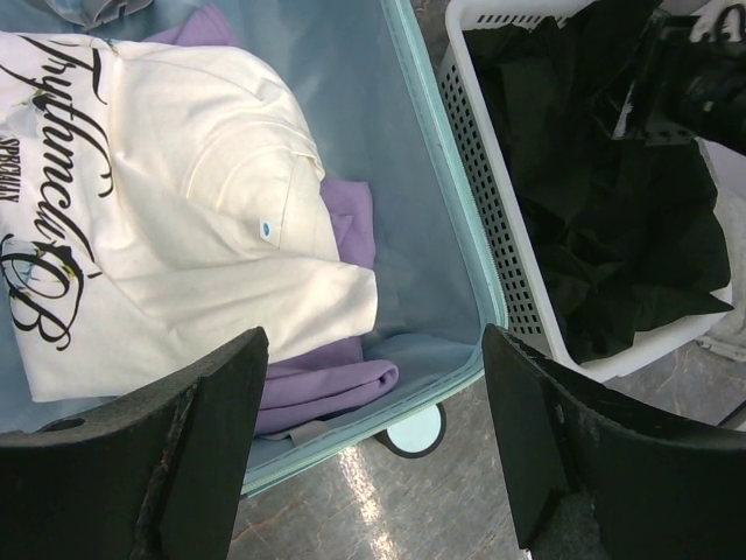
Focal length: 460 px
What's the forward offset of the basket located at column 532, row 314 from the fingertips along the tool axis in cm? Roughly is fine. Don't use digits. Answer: Thirteen centimetres.
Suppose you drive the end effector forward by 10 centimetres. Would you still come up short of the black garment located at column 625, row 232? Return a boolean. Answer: True
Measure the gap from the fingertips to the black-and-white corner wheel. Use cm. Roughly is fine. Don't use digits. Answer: Twenty-three centimetres.
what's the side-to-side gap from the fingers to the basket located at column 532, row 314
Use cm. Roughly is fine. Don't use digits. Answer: Right by twelve centimetres.
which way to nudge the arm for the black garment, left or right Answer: Right.
